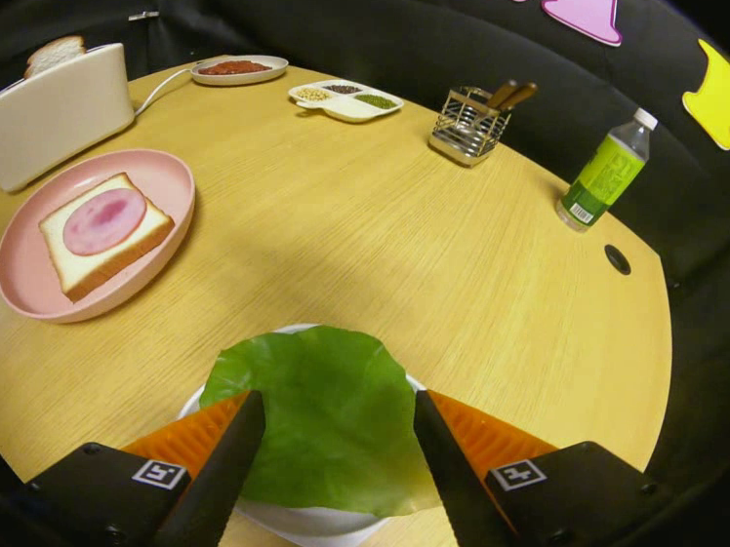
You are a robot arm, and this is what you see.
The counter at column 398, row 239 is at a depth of 268 mm.
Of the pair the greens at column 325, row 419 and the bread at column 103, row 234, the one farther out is the bread.
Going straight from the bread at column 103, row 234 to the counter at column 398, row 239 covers 241 mm.
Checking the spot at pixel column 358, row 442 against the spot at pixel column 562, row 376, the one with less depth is the spot at pixel column 358, row 442.
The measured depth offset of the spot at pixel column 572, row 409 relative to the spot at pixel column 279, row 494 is 76 mm.
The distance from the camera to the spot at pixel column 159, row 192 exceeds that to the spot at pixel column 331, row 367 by 72 mm.
